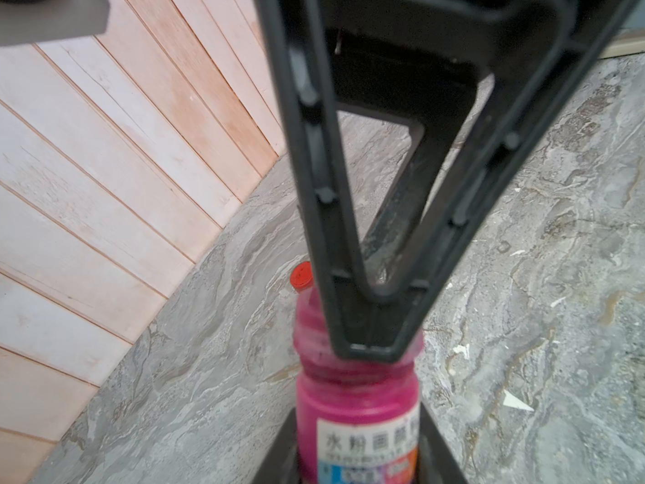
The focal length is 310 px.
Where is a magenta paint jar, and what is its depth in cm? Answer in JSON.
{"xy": [335, 437], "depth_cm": 6.7}
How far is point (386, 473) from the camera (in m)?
0.07
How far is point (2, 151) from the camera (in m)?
0.35
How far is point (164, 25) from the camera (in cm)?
46.0
